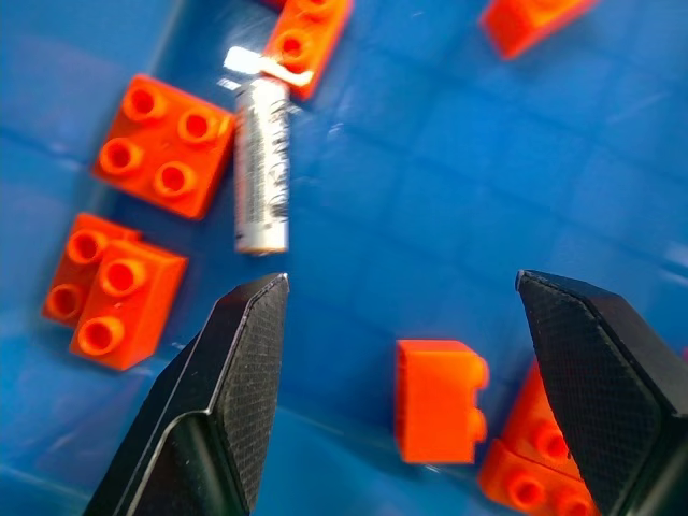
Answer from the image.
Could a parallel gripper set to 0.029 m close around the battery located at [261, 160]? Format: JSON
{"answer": true}
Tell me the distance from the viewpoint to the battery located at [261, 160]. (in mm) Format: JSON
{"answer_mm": 108}
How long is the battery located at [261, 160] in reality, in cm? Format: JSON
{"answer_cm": 4.6}
